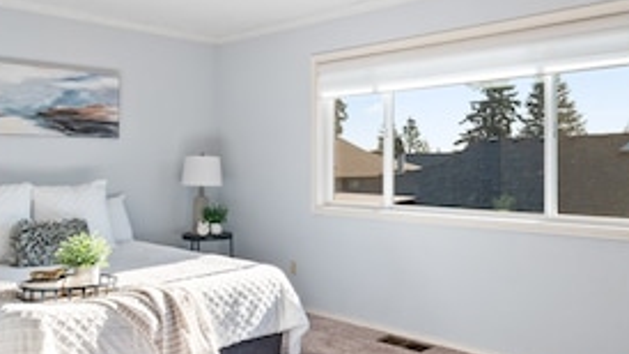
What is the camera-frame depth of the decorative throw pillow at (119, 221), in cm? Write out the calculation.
Edges: (113, 194), (124, 242)
Real size parallel to the image plane ≈ 36.1 cm
Size in the image = √((124 - 113)² + (242 - 194)²) = 49 px
Focal length ≈ 630 px
Depth = focal length × real size / size in the image = 630 × 36.1 / 49 = 464.1 cm
